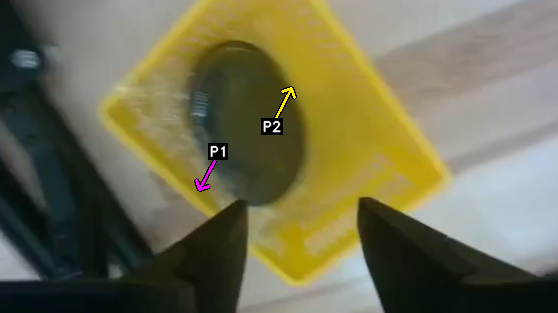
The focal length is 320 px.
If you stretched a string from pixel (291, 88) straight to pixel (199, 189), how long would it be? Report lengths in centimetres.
~9.0 cm
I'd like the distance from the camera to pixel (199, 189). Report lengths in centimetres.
~21.7 cm
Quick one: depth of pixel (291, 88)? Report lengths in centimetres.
~20.1 cm
